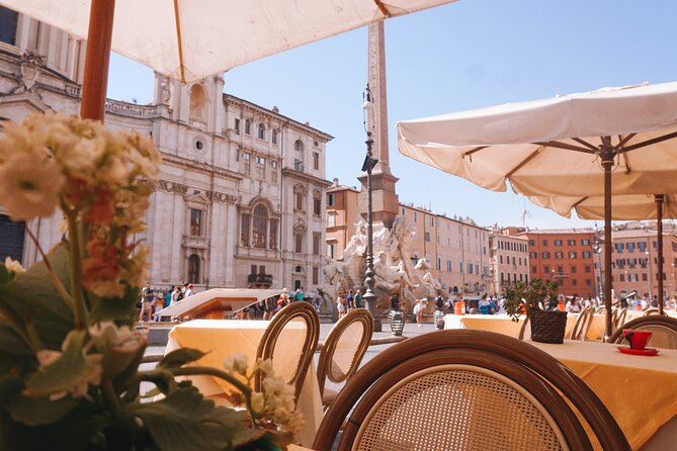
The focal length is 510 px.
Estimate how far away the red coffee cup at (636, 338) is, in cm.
231.1
